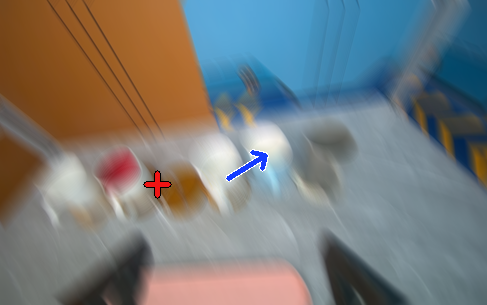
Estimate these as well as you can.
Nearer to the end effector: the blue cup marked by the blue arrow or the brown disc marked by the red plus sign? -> the blue cup
